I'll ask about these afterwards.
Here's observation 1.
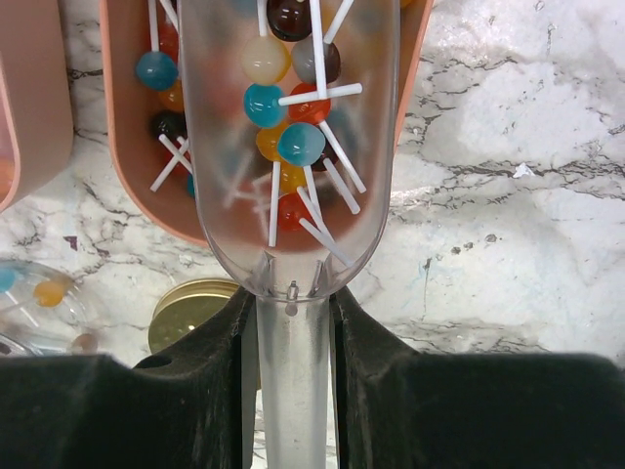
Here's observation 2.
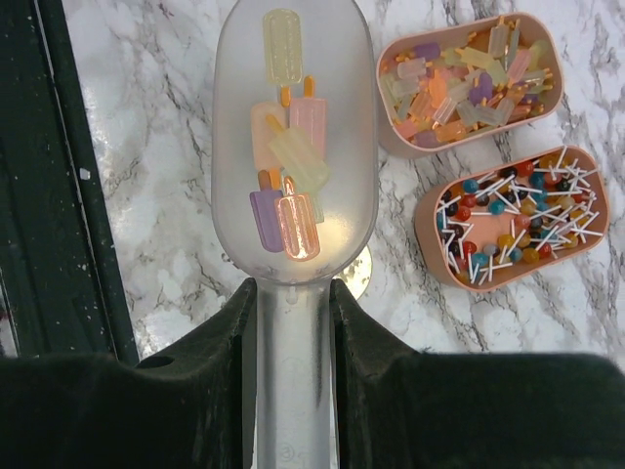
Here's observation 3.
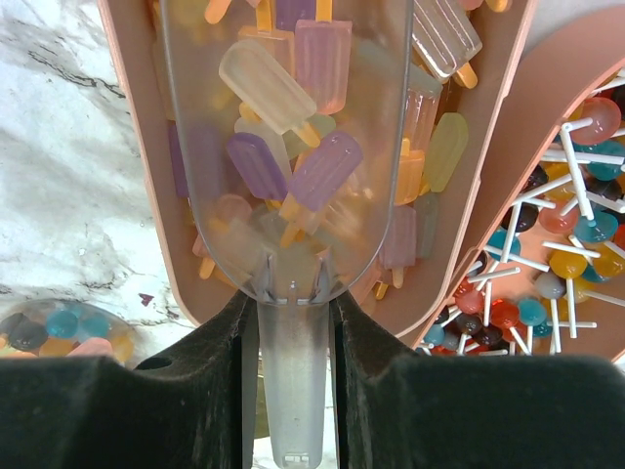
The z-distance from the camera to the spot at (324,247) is 12.9 centimetres.
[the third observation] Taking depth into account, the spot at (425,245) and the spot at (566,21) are 9.1 centimetres apart.
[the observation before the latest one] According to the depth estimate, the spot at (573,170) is 37.5 centimetres from the camera.
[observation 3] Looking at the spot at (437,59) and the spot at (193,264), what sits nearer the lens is the spot at (437,59).
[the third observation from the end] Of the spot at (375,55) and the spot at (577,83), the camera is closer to the spot at (375,55).
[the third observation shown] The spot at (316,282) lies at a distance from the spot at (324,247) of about 1.2 centimetres.
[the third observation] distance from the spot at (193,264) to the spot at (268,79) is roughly 7.7 centimetres
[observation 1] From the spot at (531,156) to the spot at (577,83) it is 3.5 centimetres.
